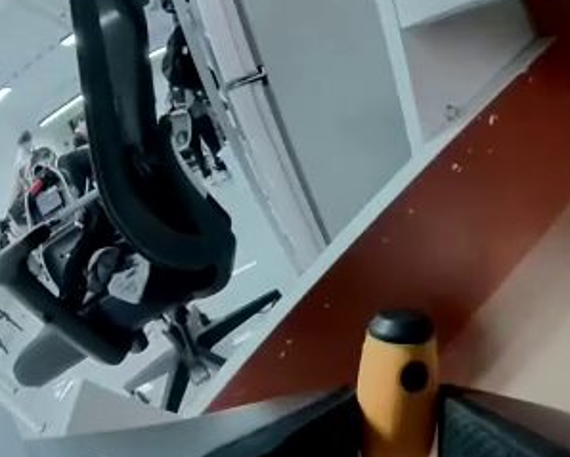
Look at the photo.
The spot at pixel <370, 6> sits 41.8 cm from the camera.
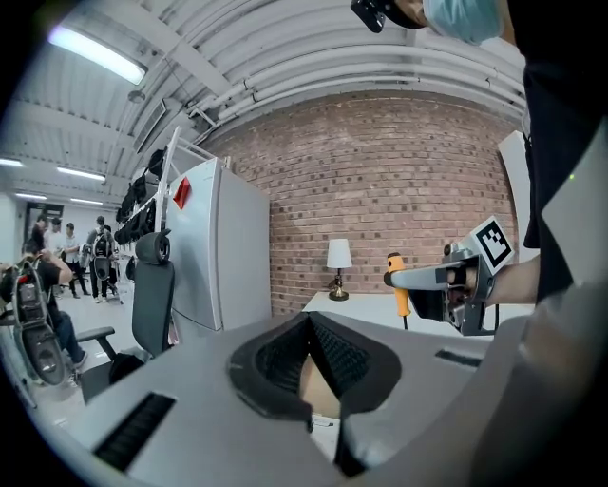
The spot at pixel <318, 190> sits 105.8 cm from the camera.
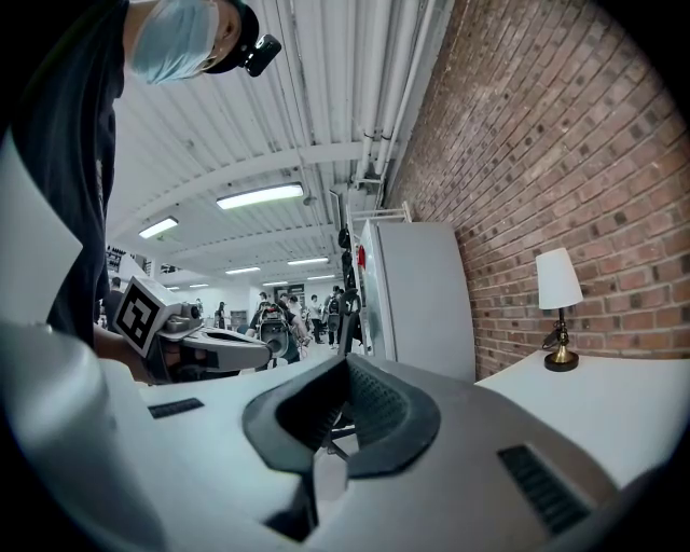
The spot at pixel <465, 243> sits 89.5 cm from the camera.
